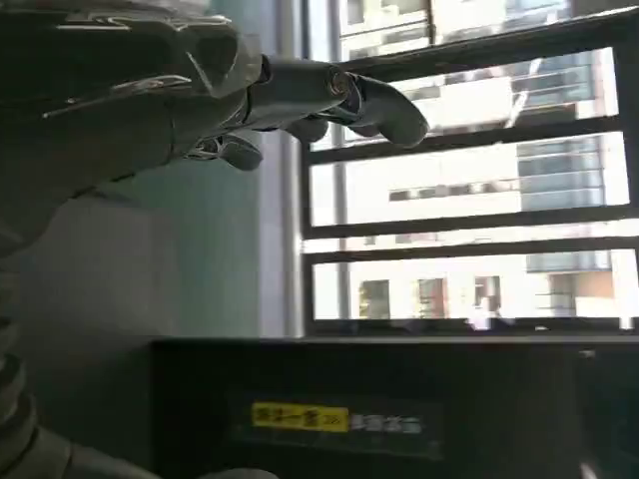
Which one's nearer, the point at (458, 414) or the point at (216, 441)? point at (458, 414)
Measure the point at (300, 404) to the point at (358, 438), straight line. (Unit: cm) 6.1
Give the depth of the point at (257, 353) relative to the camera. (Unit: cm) 41.2
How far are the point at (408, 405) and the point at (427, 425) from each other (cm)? 2.2
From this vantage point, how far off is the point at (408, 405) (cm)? 36.4
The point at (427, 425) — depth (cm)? 35.8
